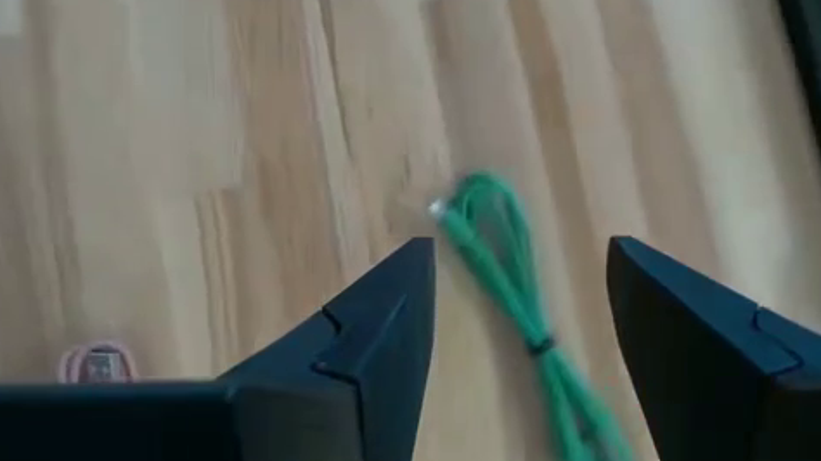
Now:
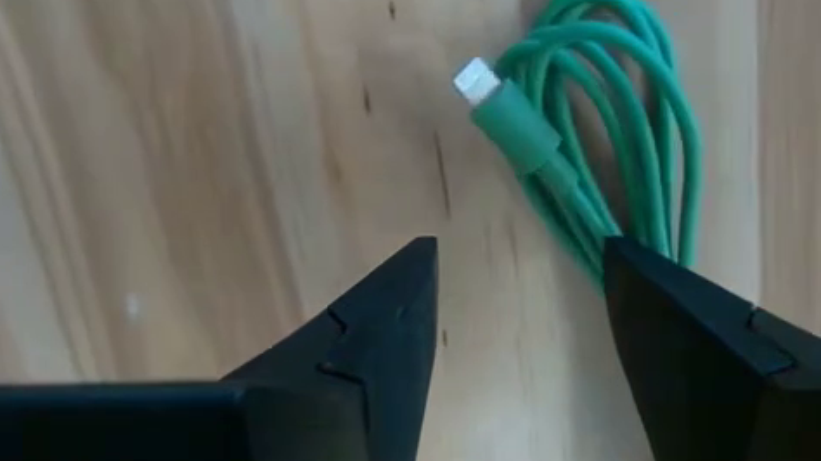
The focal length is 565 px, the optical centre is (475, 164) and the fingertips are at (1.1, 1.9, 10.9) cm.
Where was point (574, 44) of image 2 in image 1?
[477, 191]
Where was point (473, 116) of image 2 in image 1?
[440, 224]
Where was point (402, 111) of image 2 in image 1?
[406, 231]
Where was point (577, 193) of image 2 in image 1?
[487, 260]
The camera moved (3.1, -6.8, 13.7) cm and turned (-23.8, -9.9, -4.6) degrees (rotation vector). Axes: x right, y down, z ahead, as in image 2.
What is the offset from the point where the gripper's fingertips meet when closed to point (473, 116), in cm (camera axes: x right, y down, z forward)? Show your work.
Match in image 1: (440, 224)
Lens distortion: small
Without the rotation = (440, 224) rotated by (23.8, 9.9, 4.6) degrees = (545, -16)
Parallax in y = -16 - 116 = -132 px
Pixels from centre = -16 - 164 = -180 px
Depth = (focal length * move down - pixels from centre * move ahead) / parallax = (565 * (-6.8) - (-180) * 13.7) / (-132) = (-3842 - (-2466)) / (-132) = -1376 / (-132) = 10.4 cm
Right of the camera = (x - centre x) * depth / focal length = (473 - 475) * 10.4 / 565 = 0.0 cm
Down from the camera = (y - centre y) * depth / focal length = (116 - 164) * 10.4 / 565 = -0.9 cm
From the fingertips = (right, down, depth) - fingertips = (0.0, -0.9, 10.4) - (1.1, 1.9, 10.9) = (-1.1, -2.8, -0.5) cm
If I closed now, would that point be between the fingertips? no
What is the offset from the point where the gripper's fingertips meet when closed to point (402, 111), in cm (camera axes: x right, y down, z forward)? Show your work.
Match in image 1: (406, 231)
Lens distortion: small
Without the rotation = (406, 231) rotated by (23.8, 9.9, 4.6) degrees = (509, -11)
Parallax in y = -11 - 111 = -122 px
Pixels from centre = -11 - 164 = -175 px
Depth = (focal length * move down - pixels from centre * move ahead) / parallax = (565 * (-6.8) - (-175) * 13.7) / (-122) = (-3842 - (-2397.5)) / (-122) = -1444.5 / (-122) = 11.8 cm
Right of the camera = (x - centre x) * depth / focal length = (402 - 475) * 11.8 / 565 = -1.5 cm
Down from the camera = (y - centre y) * depth / focal length = (111 - 164) * 11.8 / 565 = -1.1 cm
From the fingertips = (right, down, depth) - fingertips = (-1.5, -1.1, 11.8) - (1.1, 1.9, 10.9) = (-2.6, -3.0, 0.9) cm
If I closed now, would that point be between the fingertips? no
